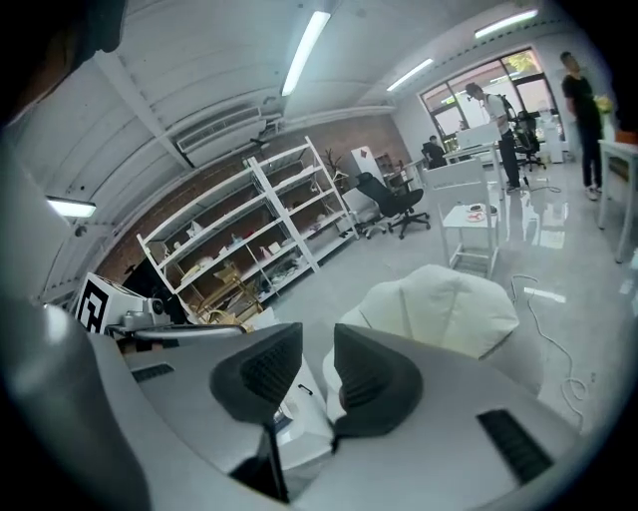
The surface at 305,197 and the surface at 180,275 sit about 8.9 ft from each other.
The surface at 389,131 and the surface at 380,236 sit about 11.9 ft from each other.
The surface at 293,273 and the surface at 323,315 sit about 3.4 ft from each other.
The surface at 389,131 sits 11.4 ft from the camera.
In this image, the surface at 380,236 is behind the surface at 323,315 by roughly 2.9 ft.
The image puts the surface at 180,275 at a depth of 6.7 ft.
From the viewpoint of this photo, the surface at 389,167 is 11.2 ft away.
